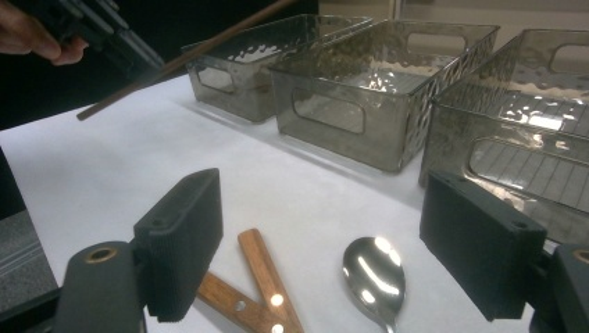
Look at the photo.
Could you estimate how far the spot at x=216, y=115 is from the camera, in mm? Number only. 411
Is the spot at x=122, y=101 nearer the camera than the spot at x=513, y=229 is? no
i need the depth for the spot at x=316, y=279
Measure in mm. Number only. 193
